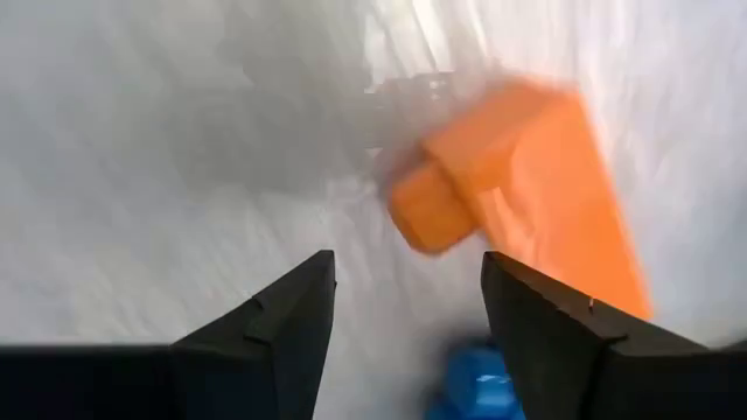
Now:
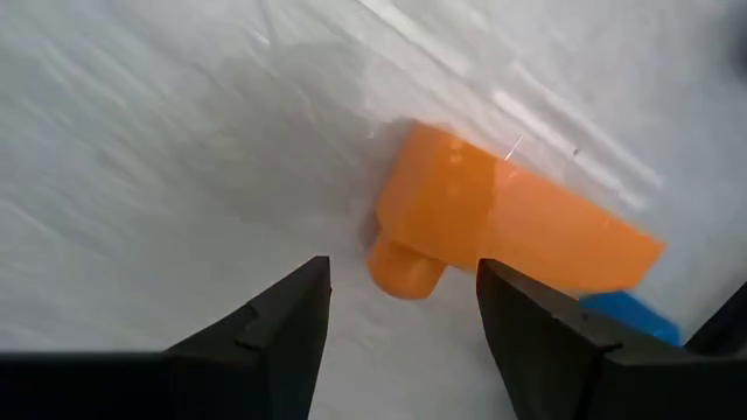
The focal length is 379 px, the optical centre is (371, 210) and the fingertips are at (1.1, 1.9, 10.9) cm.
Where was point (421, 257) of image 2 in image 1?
[459, 201]
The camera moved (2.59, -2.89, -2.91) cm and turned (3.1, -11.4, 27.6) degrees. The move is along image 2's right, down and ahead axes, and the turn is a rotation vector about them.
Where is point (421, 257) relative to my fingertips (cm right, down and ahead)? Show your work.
Same point in image 1: (459, 201)
Lens distortion: small
Without the rotation = (459, 201) rotated by (-3.1, 11.4, -27.6) degrees = (530, 160)
Disparity in x = 530 - 421 = 109 px
Pixels from centre = 530 - 371 = 159 px
Depth = (focal length × move right - pixels from centre × move ahead) / disparity = (379 × 2.59 - 159 × (-2.91)) / 109 = (981.61 - (-462.69)) / 109 = 1444.3 / 109 = 13.3 cm
Right of the camera = (x - centre x) × depth / focal length = (421 - 371) × 13.3 / 379 = 1.8 cm
Down from the camera = (y - centre y) × depth / focal length = (257 - 210) × 13.3 / 379 = 1.6 cm
From the fingertips = (right, down, depth) - fingertips = (1.8, 1.6, 13.3) - (1.1, 1.9, 10.9) = (0.7, -0.3, 2.4) cm
Would closing now pinch that exact spot? no
